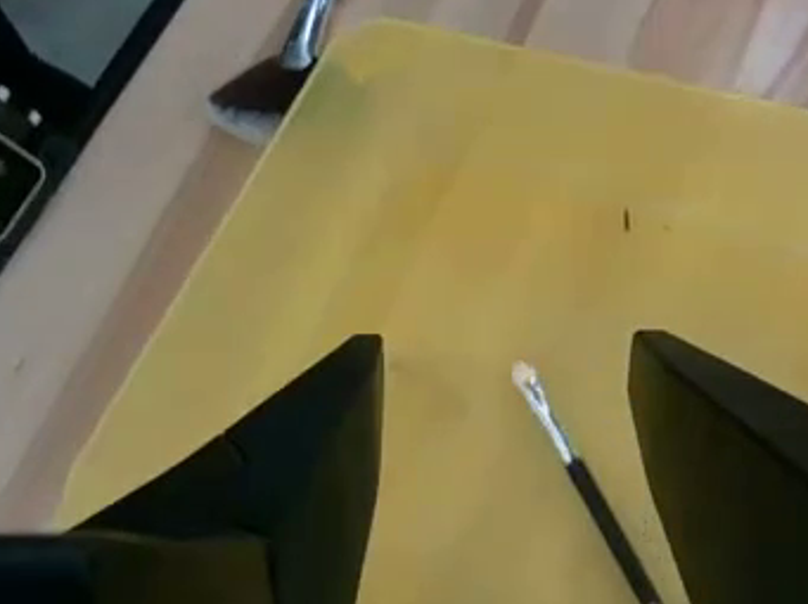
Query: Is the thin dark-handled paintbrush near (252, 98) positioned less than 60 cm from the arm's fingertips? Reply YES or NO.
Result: YES
